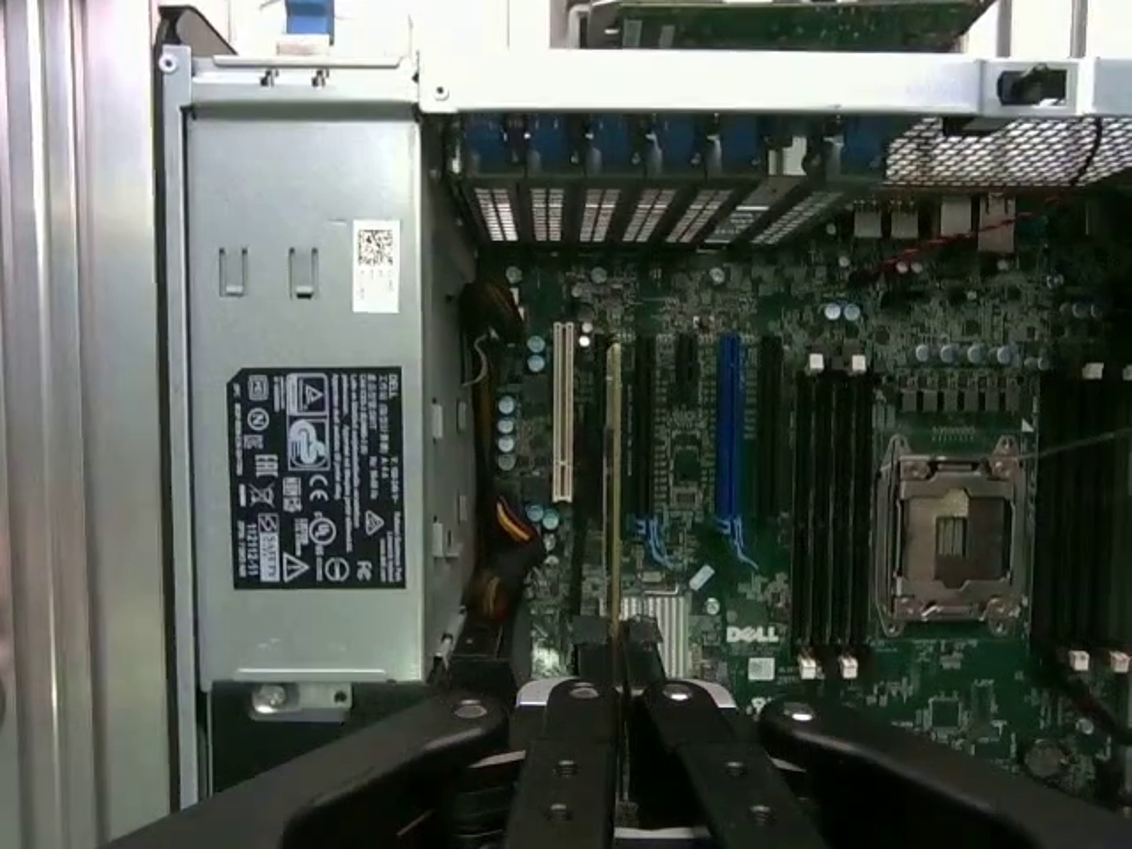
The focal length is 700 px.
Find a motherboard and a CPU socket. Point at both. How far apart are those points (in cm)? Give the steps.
Motherboard: at (787, 455), depth ≈ 34.8 cm
CPU socket: at (952, 558), depth ≈ 34.9 cm
Gap in the image plane ≈ 9.9 cm
Depth gap = 34.9 - 34.8 = 0.1 cm
Total distance = sqrt(gap in the image plane^2 + depth gap^2) = sqrt(9.9^2 + 0.1^2) = 9.9 cm
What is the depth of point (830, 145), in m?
0.226
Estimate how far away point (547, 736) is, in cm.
9.4
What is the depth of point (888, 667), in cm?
35.5
